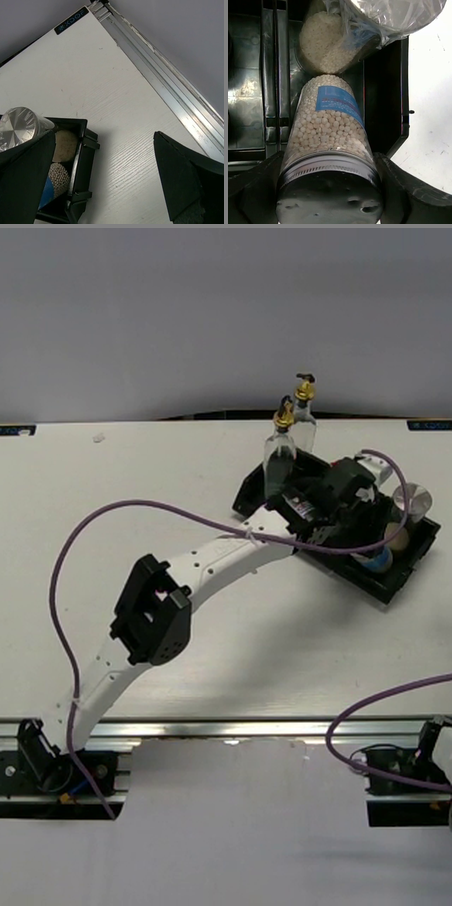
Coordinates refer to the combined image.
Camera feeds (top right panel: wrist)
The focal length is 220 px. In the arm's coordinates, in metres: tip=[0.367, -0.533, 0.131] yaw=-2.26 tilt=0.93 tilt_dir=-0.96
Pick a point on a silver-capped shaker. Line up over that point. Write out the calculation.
Silver-capped shaker: at (329, 132)
Going straight down, the gripper lands at: (331, 157)
Gap right in the image: about -0.010 m
Gap up in the image: about 0.018 m
Image right, in the arm's axes = (cos(yaw), sin(yaw)) = (cos(-2.26), sin(-2.26)) = (-0.636, -0.772)
Image up, in the arm's axes = (-sin(yaw), cos(yaw)) = (0.772, -0.636)
Move = gap right * image right + gap up * image up = -0.010 * (-0.636, -0.772) + 0.018 * (0.772, -0.636) = (0.020, -0.004) m
Target = tip + move = (0.367, -0.533) + (0.020, -0.004) = (0.387, -0.537) m
Distance to move = sqrt(0.020^2 + (-0.004)^2) = 0.02040 m
Lined up before the move (within 0.02 m)? 0.02040 >= 0.02, so no
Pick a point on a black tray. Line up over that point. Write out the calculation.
Black tray: at (245, 104)
Going straight down, the gripper lands at: (331, 157)
Gap right in the image: about -0.064 m
Gap up in the image: about 0.047 m
Image right, in the arm's axes = (cos(yaw), sin(yaw)) = (cos(-2.26), sin(-2.26)) = (-0.636, -0.772)
Image up, in the arm's axes = (-sin(yaw), cos(yaw)) = (0.772, -0.636)
Move = gap right * image right + gap up * image up = -0.064 * (-0.636, -0.772) + 0.047 * (0.772, -0.636) = (0.077, 0.020) m
Target = tip + move = (0.367, -0.533) + (0.077, 0.020) = (0.444, -0.513) m
Distance to move = sqrt(0.077^2 + 0.020^2) = 0.080 m
Lined up before the move (within 0.02 m)? 0.080 >= 0.02, so no
